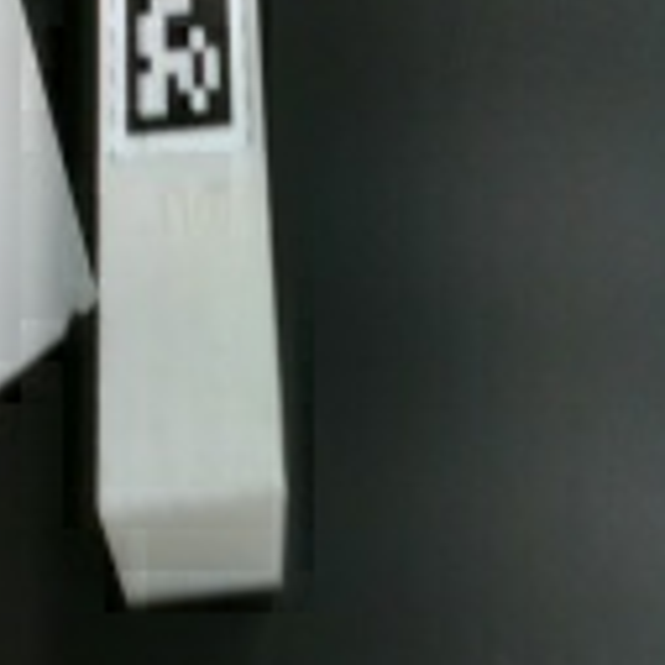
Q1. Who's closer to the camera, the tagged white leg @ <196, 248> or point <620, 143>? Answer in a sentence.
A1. For the tagged white leg @ <196, 248> versus point <620, 143>, closer to the camera is the tagged white leg @ <196, 248>.

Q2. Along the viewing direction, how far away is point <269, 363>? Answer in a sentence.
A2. Point <269, 363> sits 139mm from the camera.

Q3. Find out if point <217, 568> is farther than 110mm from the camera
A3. yes

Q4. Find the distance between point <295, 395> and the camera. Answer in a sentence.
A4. The distance between the lens and point <295, 395> is 170mm.

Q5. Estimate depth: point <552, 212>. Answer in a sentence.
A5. Point <552, 212> is at a depth of 185mm.

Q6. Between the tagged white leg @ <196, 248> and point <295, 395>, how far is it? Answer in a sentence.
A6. As the crow flies, point <295, 395> to the tagged white leg @ <196, 248> is 35mm.

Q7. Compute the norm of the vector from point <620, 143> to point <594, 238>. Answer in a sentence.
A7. Taking depth into account, point <620, 143> and point <594, 238> are 16mm apart.

